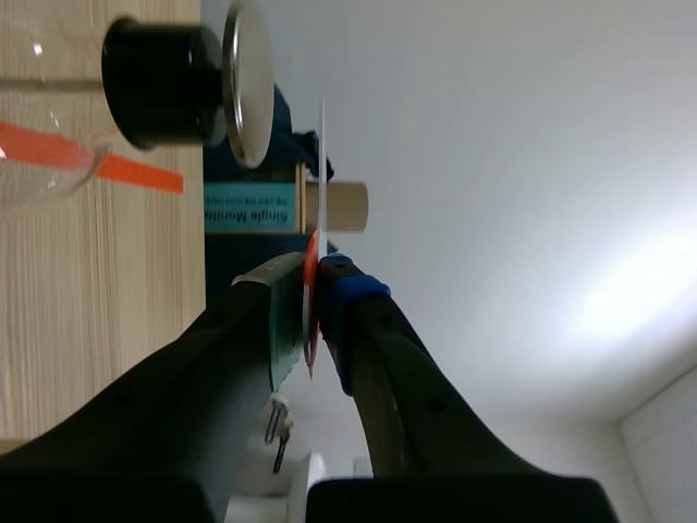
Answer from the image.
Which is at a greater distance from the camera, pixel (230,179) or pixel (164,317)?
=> Pixel (230,179)
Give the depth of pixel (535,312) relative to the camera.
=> 1.56 m
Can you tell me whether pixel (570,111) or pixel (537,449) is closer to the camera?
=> Pixel (570,111)
